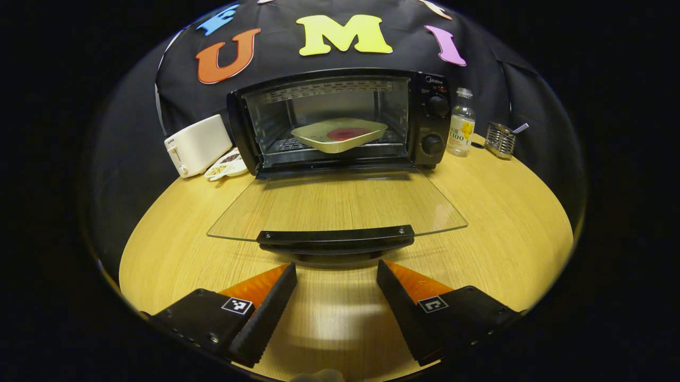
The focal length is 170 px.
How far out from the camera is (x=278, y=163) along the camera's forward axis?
0.853ft

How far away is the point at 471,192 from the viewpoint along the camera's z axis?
0.204 meters

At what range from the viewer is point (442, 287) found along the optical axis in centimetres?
8.2

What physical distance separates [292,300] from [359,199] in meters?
0.160

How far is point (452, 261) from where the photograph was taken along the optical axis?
5.07 inches

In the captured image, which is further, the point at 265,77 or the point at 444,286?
the point at 265,77

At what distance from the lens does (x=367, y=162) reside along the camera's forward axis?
248mm

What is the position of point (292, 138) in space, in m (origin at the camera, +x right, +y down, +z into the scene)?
(-0.090, -0.126, 0.309)

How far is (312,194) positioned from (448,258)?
0.197m

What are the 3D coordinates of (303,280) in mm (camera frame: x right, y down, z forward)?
(-32, 91, 136)

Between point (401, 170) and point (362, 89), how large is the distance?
17.2cm

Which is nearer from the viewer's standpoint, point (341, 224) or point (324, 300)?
point (324, 300)

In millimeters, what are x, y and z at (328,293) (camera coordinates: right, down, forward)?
(-9, 97, 124)

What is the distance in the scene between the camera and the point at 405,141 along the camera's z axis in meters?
0.227

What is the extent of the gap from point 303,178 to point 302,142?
0.070m

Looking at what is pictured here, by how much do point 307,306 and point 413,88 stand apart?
0.299 meters

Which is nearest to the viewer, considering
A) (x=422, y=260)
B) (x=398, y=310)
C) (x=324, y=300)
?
(x=398, y=310)

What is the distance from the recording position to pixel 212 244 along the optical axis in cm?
17.3

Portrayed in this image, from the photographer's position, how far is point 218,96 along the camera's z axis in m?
0.404

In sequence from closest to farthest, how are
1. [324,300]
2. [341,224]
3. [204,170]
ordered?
[324,300] < [341,224] < [204,170]

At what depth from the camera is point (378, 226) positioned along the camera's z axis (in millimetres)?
182

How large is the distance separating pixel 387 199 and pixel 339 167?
0.089 metres

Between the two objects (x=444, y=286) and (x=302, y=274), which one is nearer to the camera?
(x=444, y=286)
